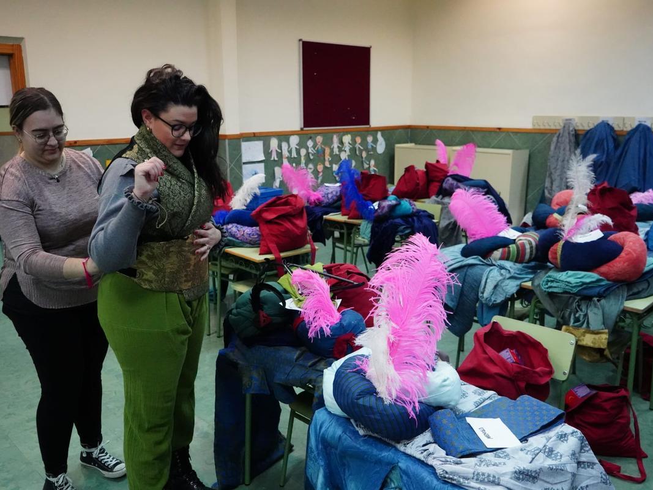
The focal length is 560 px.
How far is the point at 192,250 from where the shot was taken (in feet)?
5.68

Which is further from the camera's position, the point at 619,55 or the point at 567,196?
the point at 619,55

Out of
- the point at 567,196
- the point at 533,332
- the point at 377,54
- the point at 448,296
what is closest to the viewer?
the point at 533,332

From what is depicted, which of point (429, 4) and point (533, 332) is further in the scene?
point (429, 4)

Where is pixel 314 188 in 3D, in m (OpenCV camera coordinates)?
(-0.11, -0.55, 5.37)

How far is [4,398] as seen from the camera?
310 centimetres

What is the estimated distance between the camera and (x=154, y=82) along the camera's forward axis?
62.0 inches

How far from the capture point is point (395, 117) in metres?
8.98

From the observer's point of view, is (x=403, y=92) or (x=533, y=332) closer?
(x=533, y=332)

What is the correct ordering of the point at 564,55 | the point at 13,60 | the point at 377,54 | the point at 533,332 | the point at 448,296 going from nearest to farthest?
the point at 533,332 < the point at 448,296 < the point at 13,60 < the point at 564,55 < the point at 377,54

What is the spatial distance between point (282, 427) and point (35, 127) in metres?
1.78

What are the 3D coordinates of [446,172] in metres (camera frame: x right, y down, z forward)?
(1.15, -0.69, 5.34)

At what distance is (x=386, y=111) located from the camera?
8825 mm

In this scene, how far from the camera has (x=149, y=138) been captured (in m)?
1.61

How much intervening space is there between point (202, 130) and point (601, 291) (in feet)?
6.77

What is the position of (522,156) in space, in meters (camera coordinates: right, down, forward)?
(2.67, -1.20, 7.58)

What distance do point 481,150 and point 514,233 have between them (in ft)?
14.9

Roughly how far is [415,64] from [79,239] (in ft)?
26.1

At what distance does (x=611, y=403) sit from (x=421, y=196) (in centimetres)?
303

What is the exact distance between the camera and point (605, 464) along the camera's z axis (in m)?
2.48

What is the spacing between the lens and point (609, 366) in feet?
11.7

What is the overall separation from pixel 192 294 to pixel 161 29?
5655mm

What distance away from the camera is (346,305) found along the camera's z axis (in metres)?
2.23
